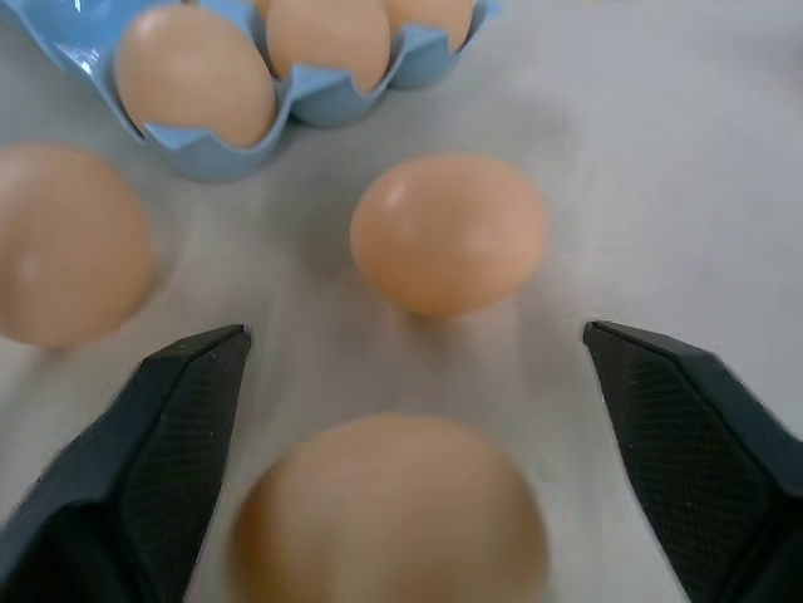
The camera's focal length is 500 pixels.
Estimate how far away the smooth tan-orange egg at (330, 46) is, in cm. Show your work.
Real size: about 3.8 cm
Edge pixels: (267, 46), (390, 46)
Size in pixels = 390 - 267 = 123 px
Depth = focal length * real size / size in pixels = 500 * 3.8 / 123 = 15.4 cm
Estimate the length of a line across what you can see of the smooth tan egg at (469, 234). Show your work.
Real size: about 4.6 cm
Edge pixels: (351, 234), (545, 234)
Size in pixels = 545 - 351 = 194 px
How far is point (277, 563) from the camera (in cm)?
7.2
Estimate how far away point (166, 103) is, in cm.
12.8
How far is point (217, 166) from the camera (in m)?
0.142
